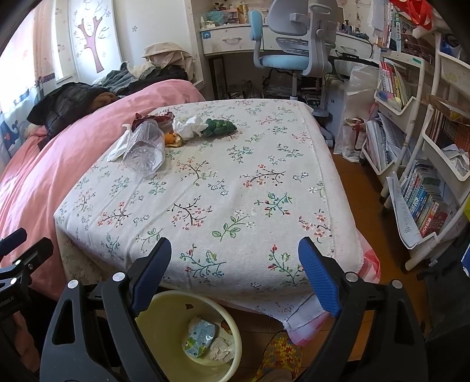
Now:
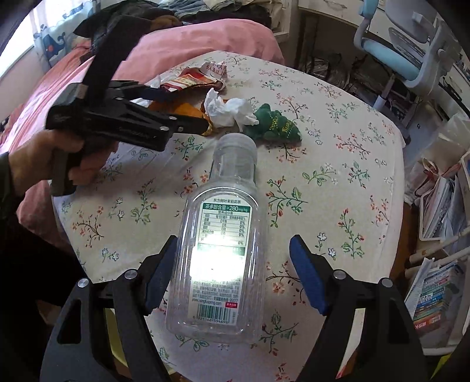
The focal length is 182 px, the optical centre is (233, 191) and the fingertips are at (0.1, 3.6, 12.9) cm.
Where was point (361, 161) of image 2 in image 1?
[278, 124]
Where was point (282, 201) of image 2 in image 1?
[239, 153]
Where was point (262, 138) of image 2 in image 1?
[213, 133]
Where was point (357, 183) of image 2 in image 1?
[280, 133]
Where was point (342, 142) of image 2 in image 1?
[262, 121]
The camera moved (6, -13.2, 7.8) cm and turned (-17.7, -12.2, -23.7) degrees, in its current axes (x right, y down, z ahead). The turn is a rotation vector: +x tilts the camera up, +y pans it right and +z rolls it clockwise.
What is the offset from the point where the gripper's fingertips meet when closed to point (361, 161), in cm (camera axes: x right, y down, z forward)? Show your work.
Match in image 1: (278, 124)
Lens distortion: noticeable, but triangulation still works here
Corrected for the turn = (278, 124) rotated by (17.7, 12.2, 23.7) degrees = (379, 81)
Parallax in y = 81 - 161 = -80 px
Pixels from centre = 81 - 191 = -110 px
Depth = (focal length * move down - pixels from centre * move ahead) / parallax = (182 * (-13.2) - (-110) * 7.8) / (-80) = (-2402.4 - (-858)) / (-80) = -1544.4 / (-80) = 19.3 cm
Right of the camera: about 16.8 cm
Down from the camera: about -3.9 cm
From the fingertips = (right, down, depth) - fingertips = (16.8, -3.9, 19.3) - (0.1, 3.6, 12.9) = (16.7, -7.5, 6.4) cm
Is that point where the fingertips would close? no
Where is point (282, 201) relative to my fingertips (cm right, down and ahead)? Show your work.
Match in image 1: (239, 153)
Lens distortion: small
Corrected for the turn = (239, 153) rotated by (17.7, 12.2, 23.7) degrees = (311, 102)
Parallax in y = 102 - 201 = -99 px
Pixels from centre = 102 - 191 = -89 px
Depth = (focal length * move down - pixels from centre * move ahead) / parallax = (182 * (-13.2) - (-89) * 7.8) / (-99) = (-2402.4 - (-694.2)) / (-99) = -1708.2 / (-99) = 17.3 cm
Right of the camera: about 4.8 cm
Down from the camera: about 1.0 cm
From the fingertips = (right, down, depth) - fingertips = (4.8, 1.0, 17.3) - (0.1, 3.6, 12.9) = (4.7, -2.6, 4.4) cm
Is that point where the fingertips would close? no
